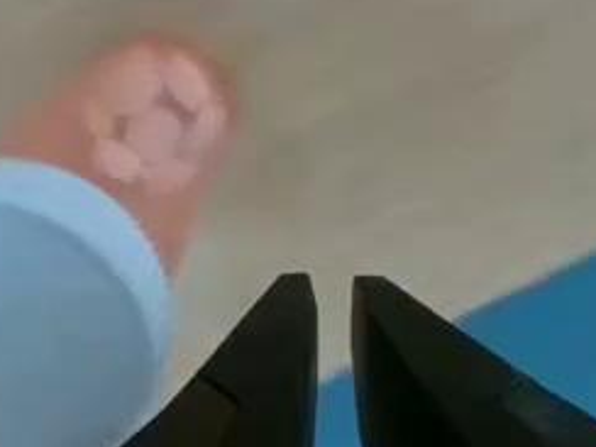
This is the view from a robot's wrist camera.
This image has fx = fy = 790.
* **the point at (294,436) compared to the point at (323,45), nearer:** point at (294,436)
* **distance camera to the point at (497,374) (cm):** 7.7
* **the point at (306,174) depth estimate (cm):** 12.2
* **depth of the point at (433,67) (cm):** 11.5
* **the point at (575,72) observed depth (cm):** 11.4
